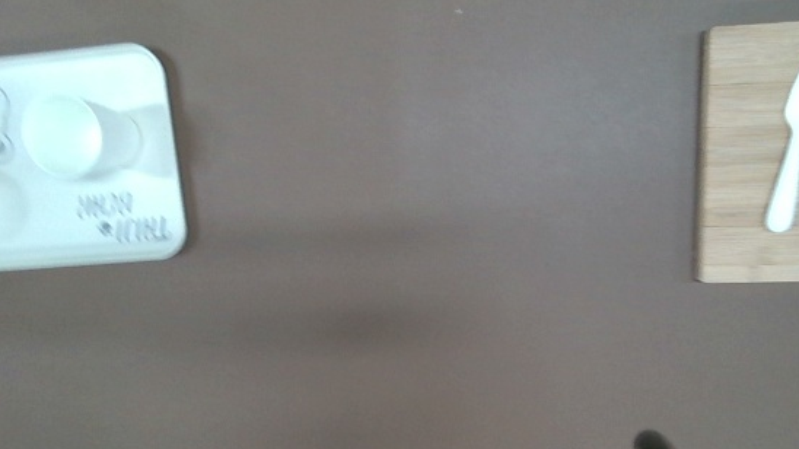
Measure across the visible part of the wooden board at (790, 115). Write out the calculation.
True span: about 23.7 cm
Edges: (790, 22), (790, 280)
Apparent span = 280 - 22 = 258 px
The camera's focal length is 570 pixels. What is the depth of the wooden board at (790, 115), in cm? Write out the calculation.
Depth = focal length * true span / apparent span = 570 * 23.7 / 258 = 52.4 cm
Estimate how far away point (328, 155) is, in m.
0.574
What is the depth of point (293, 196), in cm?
58.5
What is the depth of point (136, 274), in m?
0.616
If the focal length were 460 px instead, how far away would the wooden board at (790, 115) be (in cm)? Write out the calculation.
Depth = focal length * true span / apparent span = 460 * 23.7 / 258 = 42.3 cm
